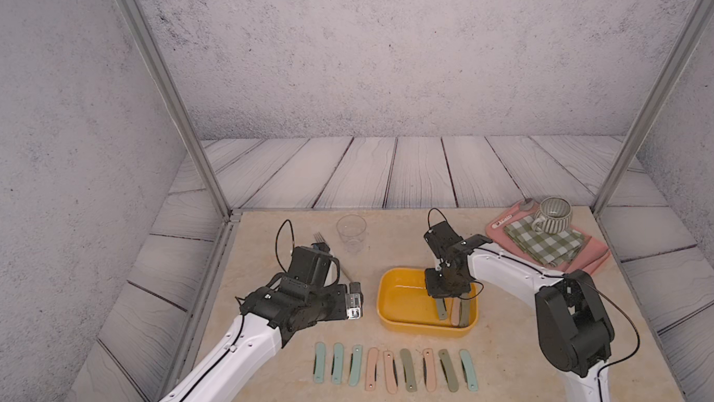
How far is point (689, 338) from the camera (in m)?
0.901
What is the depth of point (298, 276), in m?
0.613
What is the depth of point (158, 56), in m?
0.890
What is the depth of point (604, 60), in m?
0.921
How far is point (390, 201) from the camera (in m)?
1.250
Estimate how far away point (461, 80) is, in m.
0.963
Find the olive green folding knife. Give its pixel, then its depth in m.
(410, 377), 0.890 m
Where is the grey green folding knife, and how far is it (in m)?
(449, 370), 0.903 m
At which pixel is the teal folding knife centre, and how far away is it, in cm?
(468, 372), 89.2 cm
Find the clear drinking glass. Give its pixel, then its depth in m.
(352, 236), 1.147 m
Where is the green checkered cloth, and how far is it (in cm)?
(552, 250), 112.0 cm
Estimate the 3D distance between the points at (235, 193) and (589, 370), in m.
1.061
